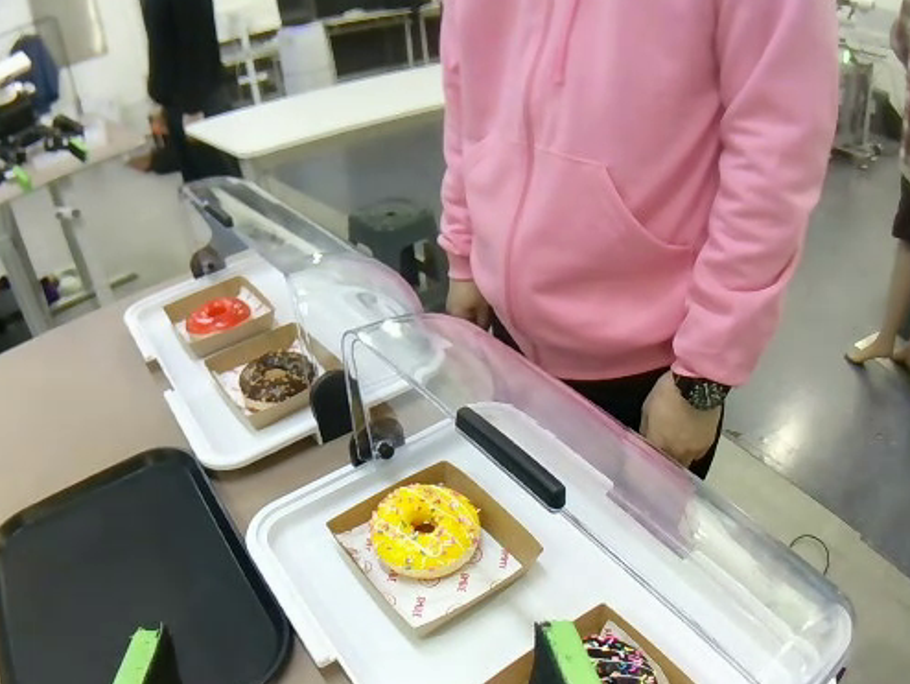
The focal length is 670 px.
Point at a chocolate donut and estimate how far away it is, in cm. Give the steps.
Location: (275, 377)
Edges: (243, 392), (309, 359)
Span in pixels = sqrt((309 - 243)^2 + (392 - 359)^2) = 74 px
Physical span: about 8.6 cm
Distance from the camera = focal length * physical span / span in pixels = 670 * 8.6 / 74 = 77.9 cm
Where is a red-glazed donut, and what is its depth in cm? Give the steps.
Location: (221, 314)
Edges: (187, 325), (248, 305)
Span in pixels = sqrt((248 - 187)^2 + (325 - 305)^2) = 64 px
Physical span: about 8.3 cm
Distance from the camera = focal length * physical span / span in pixels = 670 * 8.3 / 64 = 86.9 cm
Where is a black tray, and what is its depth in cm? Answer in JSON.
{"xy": [135, 548], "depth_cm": 62.6}
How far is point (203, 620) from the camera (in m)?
0.550
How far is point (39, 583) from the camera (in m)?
0.612
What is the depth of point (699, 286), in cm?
50.3
